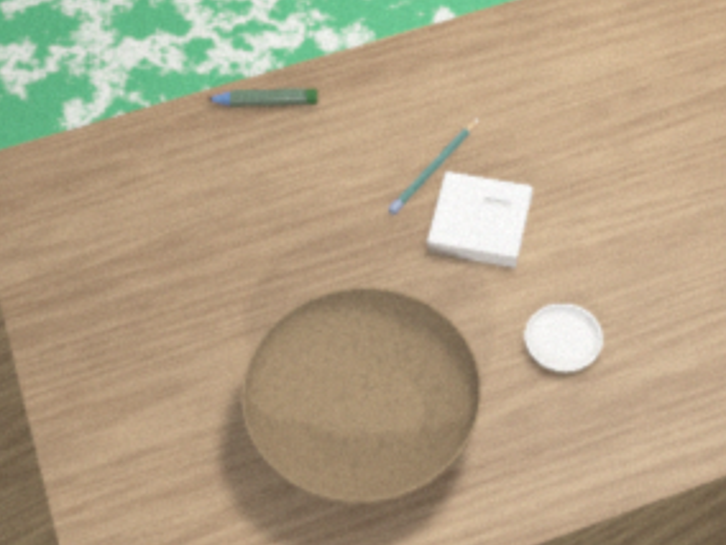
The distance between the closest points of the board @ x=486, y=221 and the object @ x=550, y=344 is 4.2 cm.
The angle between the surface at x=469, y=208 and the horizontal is 1°.
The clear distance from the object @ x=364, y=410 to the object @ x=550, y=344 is 5.0 cm.
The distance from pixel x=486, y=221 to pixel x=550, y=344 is 10.4 cm.
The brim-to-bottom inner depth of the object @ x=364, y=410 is 3.5 cm.
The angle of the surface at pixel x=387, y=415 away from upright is 90°.
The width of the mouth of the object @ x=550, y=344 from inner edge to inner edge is 4.9 cm.
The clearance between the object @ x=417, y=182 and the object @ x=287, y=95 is 10.4 cm.
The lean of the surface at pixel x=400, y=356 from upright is 65°.
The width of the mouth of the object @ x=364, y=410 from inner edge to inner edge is 15.2 cm.
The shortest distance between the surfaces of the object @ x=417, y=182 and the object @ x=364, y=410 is 9.2 cm.
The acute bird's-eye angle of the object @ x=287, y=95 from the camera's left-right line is 0°.
